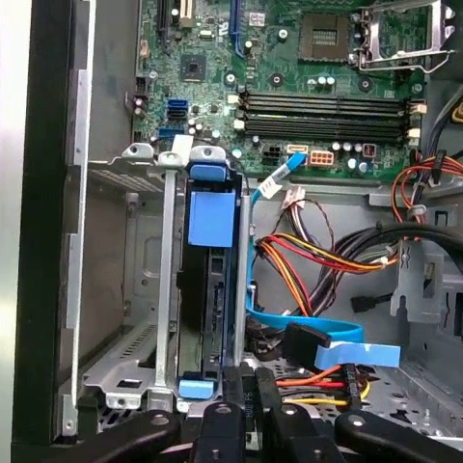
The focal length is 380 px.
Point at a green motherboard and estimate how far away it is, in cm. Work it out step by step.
Position in the image: (259, 87)
Endpoints: (138, 87), (425, 91)
Span in pixels = sqrt((425 - 138)^2 + (91 - 87)^2) = 287 px
True span: about 24.0 cm
Depth = focal length * true span / span in pixels = 380 * 24.0 / 287 = 31.8 cm
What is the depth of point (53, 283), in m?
0.171
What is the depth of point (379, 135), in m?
0.316
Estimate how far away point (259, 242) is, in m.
0.307
